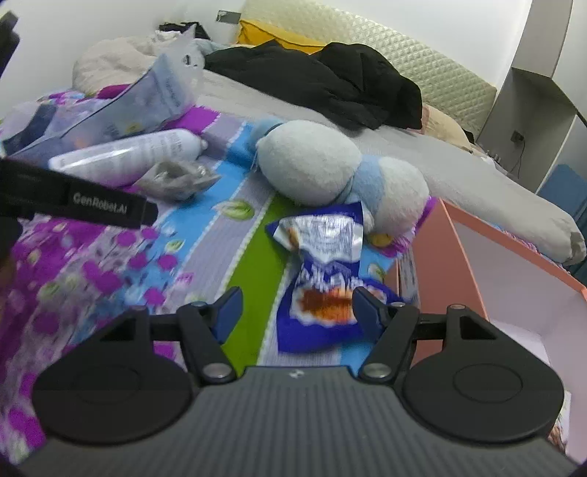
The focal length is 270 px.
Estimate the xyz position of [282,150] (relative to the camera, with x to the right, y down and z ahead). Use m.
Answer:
(-0.018, -0.087, 0.307)

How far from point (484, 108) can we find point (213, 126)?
1924mm

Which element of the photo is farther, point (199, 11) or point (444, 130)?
point (199, 11)

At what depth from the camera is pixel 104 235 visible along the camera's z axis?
21.9 centimetres

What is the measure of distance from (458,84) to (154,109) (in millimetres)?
1856

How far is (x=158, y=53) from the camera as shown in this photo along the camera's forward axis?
59.5 centimetres

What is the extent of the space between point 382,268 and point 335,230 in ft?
0.261

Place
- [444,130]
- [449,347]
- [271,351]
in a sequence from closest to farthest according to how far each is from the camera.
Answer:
[449,347]
[271,351]
[444,130]

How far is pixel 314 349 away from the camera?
0.205 metres

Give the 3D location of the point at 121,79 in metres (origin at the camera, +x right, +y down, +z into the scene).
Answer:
(-0.396, -0.332, 0.452)

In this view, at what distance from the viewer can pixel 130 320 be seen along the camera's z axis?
0.242 ft

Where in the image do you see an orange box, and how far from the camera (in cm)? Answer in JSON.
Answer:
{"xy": [477, 264], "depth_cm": 26.1}

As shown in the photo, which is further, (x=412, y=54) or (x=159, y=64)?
(x=412, y=54)

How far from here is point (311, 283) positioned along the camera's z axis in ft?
0.758

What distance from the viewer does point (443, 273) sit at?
0.183 m

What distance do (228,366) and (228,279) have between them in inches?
7.44

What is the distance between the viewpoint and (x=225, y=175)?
363 millimetres

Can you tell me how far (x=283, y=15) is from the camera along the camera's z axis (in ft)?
4.364
